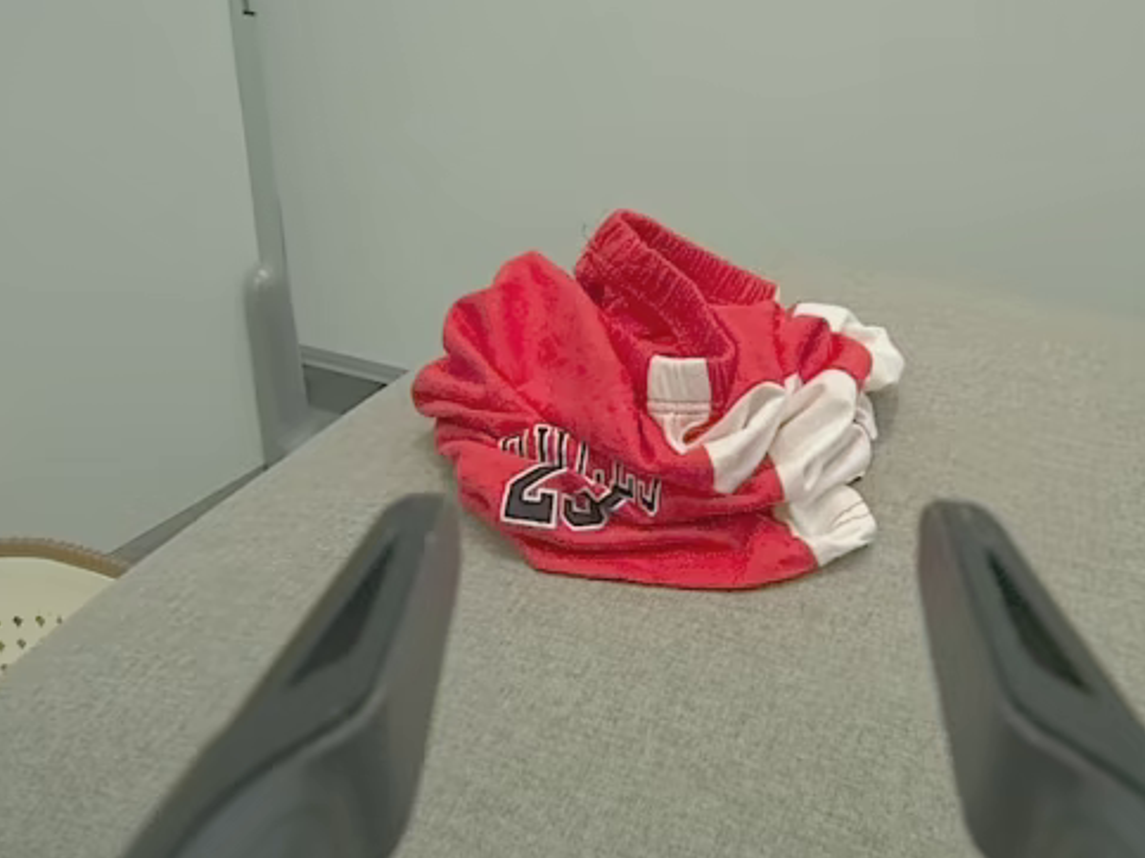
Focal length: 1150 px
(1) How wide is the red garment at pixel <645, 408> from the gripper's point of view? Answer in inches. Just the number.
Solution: 7
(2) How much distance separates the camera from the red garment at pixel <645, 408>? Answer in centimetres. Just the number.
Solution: 37
